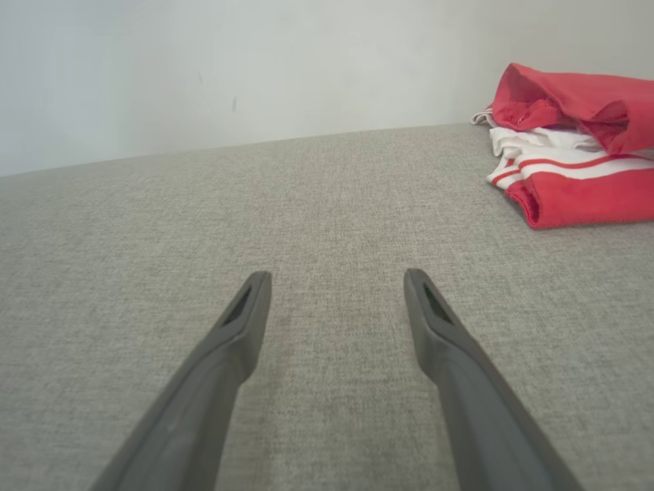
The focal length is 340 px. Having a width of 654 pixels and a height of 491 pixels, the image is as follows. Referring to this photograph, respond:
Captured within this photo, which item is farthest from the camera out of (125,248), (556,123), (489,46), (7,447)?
(489,46)

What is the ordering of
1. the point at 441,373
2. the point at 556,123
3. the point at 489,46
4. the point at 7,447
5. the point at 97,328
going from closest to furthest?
the point at 441,373, the point at 7,447, the point at 97,328, the point at 556,123, the point at 489,46

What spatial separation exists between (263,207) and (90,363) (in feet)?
0.355

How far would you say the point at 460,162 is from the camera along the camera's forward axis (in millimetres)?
213

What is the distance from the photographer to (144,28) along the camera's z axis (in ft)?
1.335

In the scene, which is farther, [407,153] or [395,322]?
[407,153]

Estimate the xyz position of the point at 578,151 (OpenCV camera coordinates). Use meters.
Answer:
(0.133, -0.051, 0.169)

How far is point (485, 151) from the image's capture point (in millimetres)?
224

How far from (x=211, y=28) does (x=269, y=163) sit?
259 millimetres

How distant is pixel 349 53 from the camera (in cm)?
40.6

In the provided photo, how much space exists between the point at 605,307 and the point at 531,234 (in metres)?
0.046

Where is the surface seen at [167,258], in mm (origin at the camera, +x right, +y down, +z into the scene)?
(-76, 7, 163)

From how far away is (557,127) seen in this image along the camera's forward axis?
209 mm

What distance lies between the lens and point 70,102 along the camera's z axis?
0.458 m

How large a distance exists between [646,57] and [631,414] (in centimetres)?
50.3

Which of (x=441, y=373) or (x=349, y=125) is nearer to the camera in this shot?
(x=441, y=373)

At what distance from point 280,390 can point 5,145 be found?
2.047 ft

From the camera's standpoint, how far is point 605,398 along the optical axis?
87 mm

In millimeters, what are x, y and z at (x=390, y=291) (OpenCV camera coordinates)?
(25, 18, 129)

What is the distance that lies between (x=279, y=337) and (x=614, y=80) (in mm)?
269

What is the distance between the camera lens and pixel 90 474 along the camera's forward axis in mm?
90

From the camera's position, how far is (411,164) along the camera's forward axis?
21.9 centimetres

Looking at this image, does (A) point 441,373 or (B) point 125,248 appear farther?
(B) point 125,248
